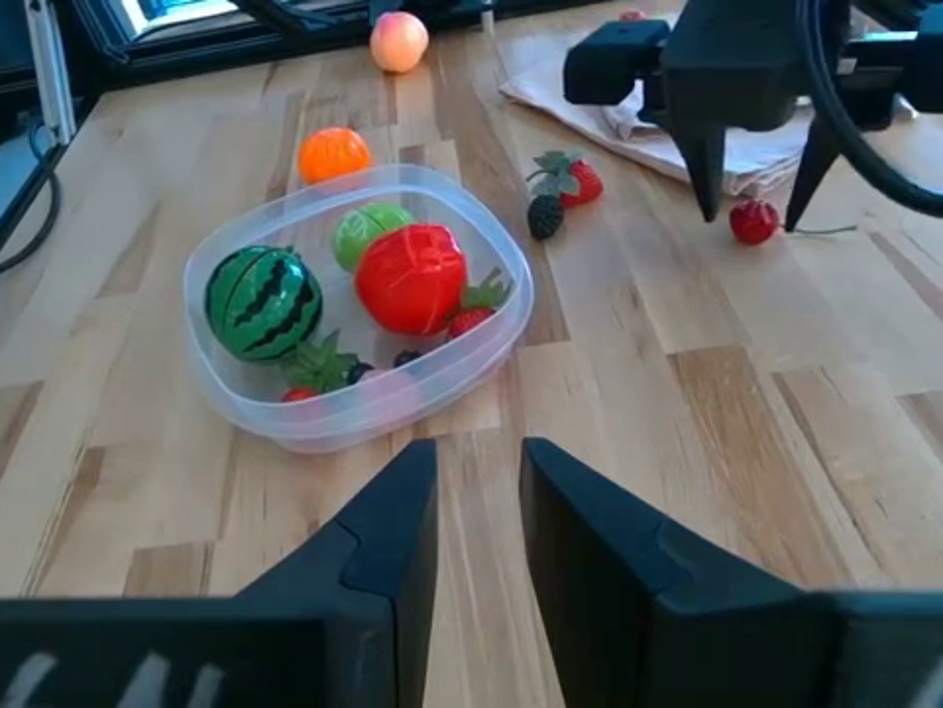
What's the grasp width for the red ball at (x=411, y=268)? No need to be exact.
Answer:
2 in
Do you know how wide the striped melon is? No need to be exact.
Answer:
2 in
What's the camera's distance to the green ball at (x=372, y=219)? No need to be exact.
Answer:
14 in
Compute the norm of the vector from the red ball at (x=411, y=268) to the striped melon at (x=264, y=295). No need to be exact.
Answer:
3 in
